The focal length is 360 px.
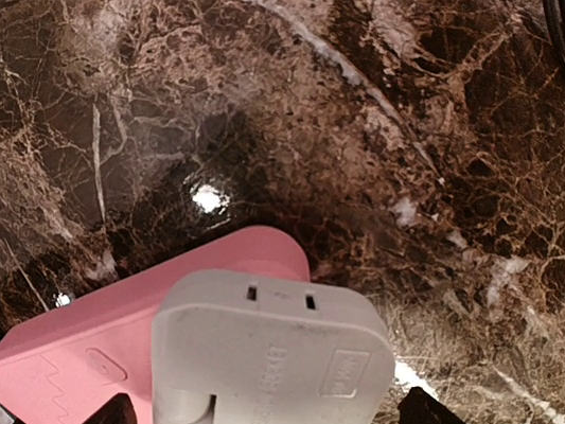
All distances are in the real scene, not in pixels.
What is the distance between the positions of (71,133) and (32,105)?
25 millimetres

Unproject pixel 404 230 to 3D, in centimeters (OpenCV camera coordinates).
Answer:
(3.7, 0.6, 10.7)

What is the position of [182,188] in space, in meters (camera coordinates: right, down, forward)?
(-0.032, -0.008, 0.115)

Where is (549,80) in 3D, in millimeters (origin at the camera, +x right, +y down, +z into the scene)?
(82, -40, 86)

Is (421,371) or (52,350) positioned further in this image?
(421,371)

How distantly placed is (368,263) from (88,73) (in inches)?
4.53

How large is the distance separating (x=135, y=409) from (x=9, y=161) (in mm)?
118

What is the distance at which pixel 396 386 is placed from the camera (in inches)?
4.87

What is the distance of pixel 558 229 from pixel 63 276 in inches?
7.58

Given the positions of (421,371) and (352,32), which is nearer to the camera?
(352,32)

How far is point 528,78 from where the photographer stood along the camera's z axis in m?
0.087

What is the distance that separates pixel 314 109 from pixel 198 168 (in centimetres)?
4.0

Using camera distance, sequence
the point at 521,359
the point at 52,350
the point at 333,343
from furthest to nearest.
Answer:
the point at 521,359 → the point at 52,350 → the point at 333,343

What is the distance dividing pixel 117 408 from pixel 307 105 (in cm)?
9.7

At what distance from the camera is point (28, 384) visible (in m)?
0.097

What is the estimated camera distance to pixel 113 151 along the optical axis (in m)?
0.115

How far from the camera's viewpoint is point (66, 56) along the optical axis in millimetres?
108

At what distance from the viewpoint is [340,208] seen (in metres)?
0.108

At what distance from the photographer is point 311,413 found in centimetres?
7.6

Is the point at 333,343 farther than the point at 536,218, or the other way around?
the point at 536,218

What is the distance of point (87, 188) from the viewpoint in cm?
12.2

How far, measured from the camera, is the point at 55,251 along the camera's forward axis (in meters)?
0.133

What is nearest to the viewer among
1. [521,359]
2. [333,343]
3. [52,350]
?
[333,343]
